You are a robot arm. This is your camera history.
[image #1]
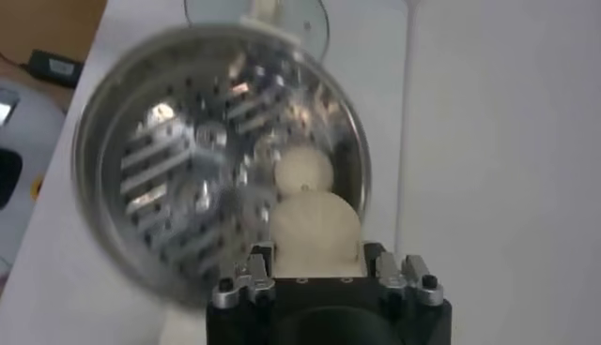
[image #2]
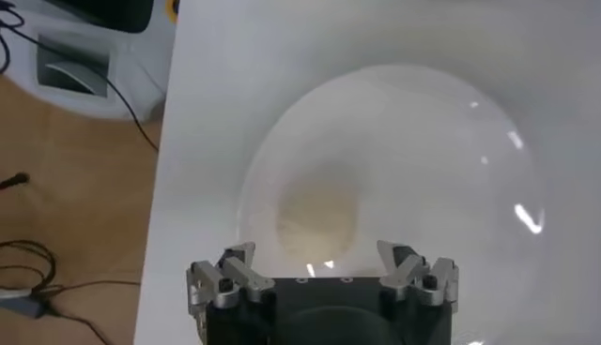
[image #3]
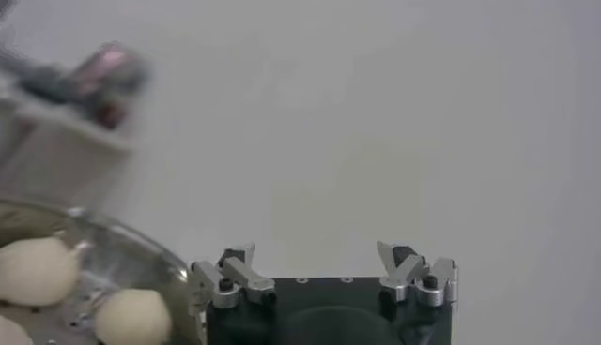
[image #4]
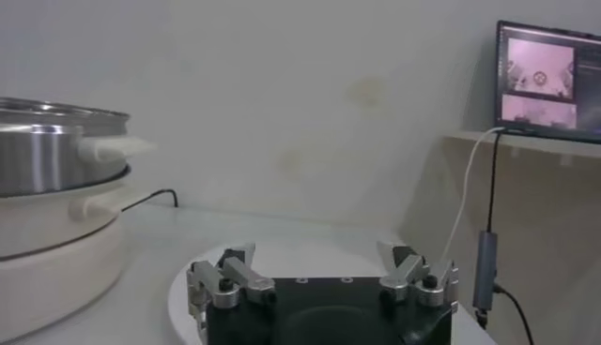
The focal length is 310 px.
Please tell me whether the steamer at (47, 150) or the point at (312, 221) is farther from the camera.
point at (312, 221)
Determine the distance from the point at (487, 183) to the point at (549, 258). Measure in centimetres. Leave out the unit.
21.8
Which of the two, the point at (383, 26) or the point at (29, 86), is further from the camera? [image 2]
point at (29, 86)
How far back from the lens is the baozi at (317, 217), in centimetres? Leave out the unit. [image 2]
31.1
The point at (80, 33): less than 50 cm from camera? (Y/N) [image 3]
N
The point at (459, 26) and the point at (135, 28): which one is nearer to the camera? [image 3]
point at (459, 26)
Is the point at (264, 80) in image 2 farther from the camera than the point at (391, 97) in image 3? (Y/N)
N
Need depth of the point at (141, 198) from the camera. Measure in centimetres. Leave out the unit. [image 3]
86.3
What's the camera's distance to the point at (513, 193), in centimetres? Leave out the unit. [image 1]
43.4
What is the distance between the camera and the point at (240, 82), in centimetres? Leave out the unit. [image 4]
70.2
